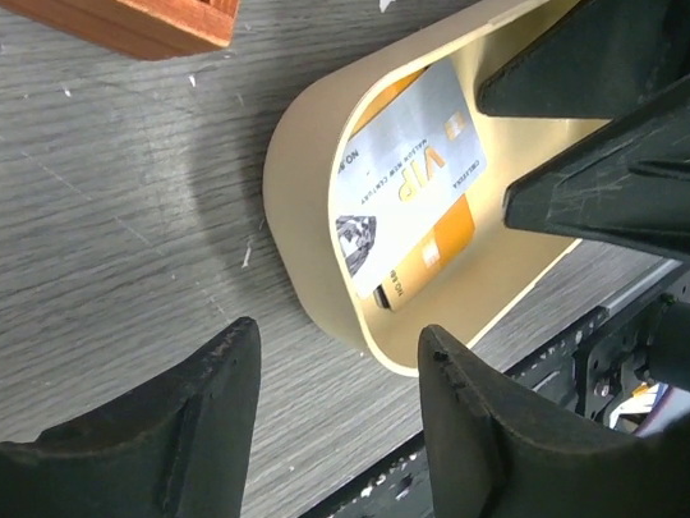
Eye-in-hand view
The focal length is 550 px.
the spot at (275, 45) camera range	17.5 cm.
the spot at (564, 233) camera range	16.0 cm.
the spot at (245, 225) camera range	18.1 cm.
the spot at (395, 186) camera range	21.0 cm.
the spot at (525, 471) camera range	6.0 cm.
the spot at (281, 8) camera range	17.4 cm.
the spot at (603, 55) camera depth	21.4 cm.
